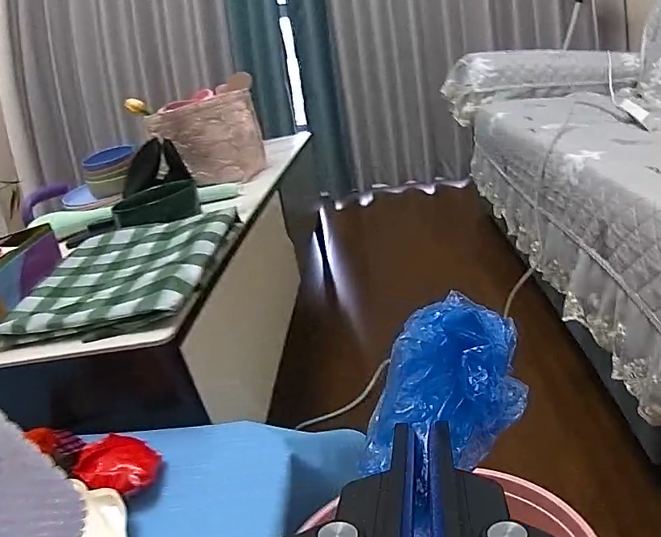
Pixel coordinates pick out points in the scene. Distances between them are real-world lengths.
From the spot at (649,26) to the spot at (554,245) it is 122cm.
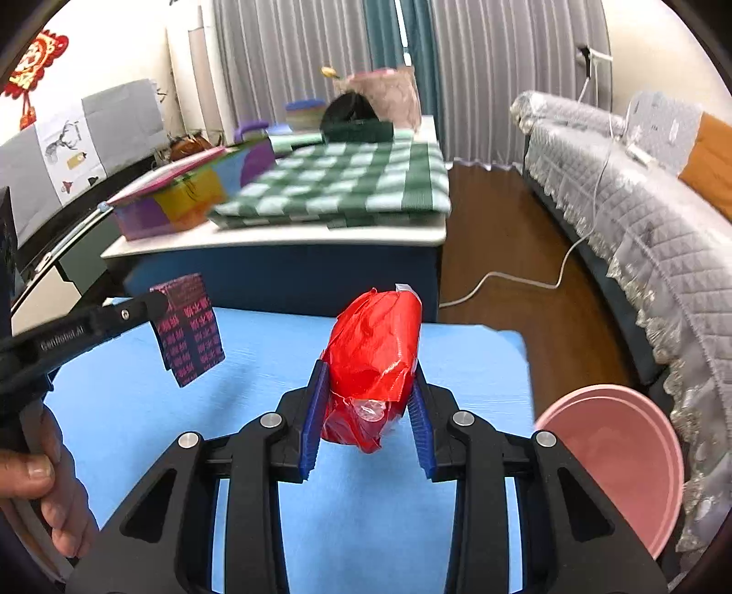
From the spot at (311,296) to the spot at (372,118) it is 48cm.
